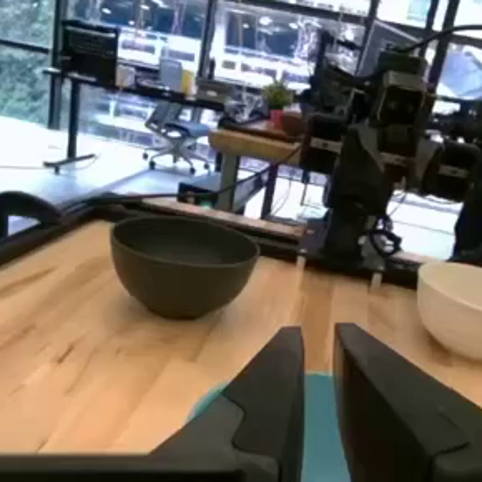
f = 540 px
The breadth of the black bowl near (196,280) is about 13 centimeters.
